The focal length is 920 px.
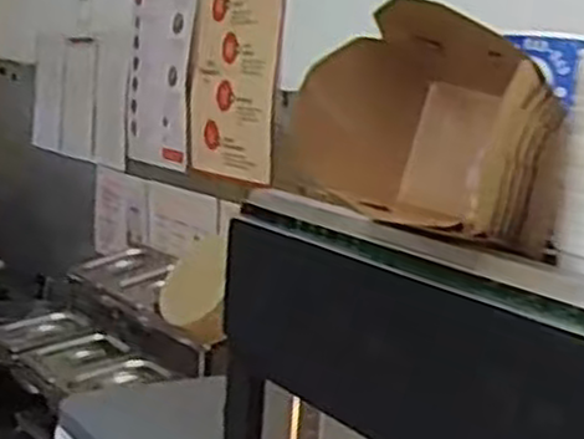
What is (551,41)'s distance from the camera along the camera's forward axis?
0.700m

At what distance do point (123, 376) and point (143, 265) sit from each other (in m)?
0.337

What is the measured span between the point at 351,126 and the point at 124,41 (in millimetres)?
1667

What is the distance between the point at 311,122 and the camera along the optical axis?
576 mm

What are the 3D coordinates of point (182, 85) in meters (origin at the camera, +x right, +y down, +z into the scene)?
(-0.213, -0.261, 1.900)

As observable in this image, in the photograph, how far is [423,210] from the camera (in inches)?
25.05

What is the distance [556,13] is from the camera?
3.680ft

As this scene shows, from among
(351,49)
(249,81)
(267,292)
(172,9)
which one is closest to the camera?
(351,49)

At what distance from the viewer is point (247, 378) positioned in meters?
0.757

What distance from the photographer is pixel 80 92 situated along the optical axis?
7.946 feet

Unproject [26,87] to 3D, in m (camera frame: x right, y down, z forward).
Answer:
(-0.759, -0.372, 2.830)

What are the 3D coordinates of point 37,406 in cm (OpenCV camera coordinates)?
(-51.3, 38.3, 191.8)

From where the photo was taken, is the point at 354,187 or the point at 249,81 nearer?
the point at 354,187

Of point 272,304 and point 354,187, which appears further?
point 272,304

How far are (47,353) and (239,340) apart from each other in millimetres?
1050

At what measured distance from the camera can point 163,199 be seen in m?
2.064

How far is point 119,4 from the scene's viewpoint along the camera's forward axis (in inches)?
85.66

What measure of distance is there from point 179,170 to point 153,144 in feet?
0.471

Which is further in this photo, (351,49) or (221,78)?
(221,78)

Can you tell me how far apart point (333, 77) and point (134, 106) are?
1.620 meters

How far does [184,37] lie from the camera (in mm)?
1869

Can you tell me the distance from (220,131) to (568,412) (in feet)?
4.577

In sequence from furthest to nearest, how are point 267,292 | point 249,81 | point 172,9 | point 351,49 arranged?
1. point 172,9
2. point 249,81
3. point 267,292
4. point 351,49
